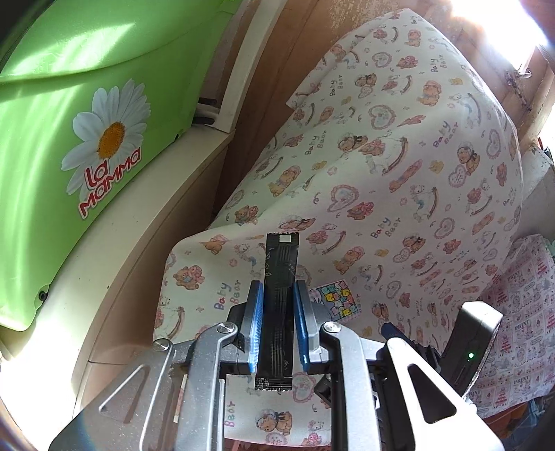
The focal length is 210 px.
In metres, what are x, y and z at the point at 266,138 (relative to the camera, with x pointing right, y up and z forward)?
(-0.025, 0.248, 0.529)

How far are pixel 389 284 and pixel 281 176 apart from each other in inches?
9.23

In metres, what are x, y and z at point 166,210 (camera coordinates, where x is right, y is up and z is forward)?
(-0.134, 0.026, 0.235)

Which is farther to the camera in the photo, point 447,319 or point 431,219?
point 447,319

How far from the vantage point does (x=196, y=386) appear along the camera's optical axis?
0.05 metres

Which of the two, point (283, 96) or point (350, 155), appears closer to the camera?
point (350, 155)

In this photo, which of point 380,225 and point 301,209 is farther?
point 380,225

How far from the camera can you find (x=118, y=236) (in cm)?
17.9

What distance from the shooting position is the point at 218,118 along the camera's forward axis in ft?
1.09

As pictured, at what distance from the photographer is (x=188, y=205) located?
1.067 feet

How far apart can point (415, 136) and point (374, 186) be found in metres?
0.06

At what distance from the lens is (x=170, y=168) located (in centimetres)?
25.9

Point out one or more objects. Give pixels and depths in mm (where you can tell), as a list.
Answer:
- bear-print tabletop [399, 167]: 165 mm
- cream ledge [114, 278]: 157 mm
- green bin [52, 115]
- small pastel box [335, 299]: 227 mm

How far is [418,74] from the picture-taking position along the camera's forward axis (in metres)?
0.17

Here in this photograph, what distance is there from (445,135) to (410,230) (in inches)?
4.91

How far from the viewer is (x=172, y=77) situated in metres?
0.17

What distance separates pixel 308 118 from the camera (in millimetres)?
312

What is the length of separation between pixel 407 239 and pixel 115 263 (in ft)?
1.10
